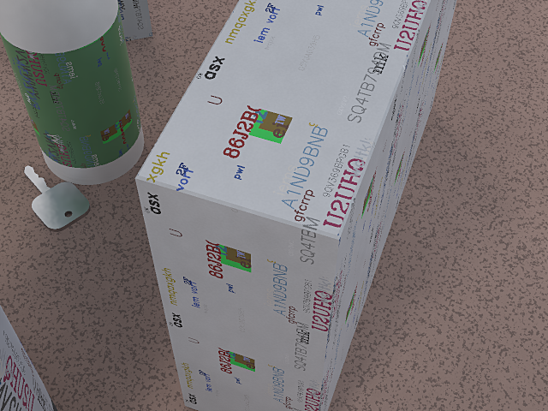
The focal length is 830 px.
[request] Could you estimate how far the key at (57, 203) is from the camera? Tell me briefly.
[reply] Estimated at 17.4 in.
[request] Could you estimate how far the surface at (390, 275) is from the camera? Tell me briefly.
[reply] Estimated at 16.5 in.
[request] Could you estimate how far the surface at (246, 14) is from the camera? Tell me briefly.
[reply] Estimated at 11.0 in.
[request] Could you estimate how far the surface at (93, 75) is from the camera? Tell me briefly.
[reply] Estimated at 15.4 in.
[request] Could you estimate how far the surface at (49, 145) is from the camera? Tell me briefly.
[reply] Estimated at 17.0 in.
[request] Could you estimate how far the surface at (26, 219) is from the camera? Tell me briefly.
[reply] Estimated at 17.3 in.
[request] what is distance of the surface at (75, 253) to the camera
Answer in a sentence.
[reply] It's 16.8 in away.
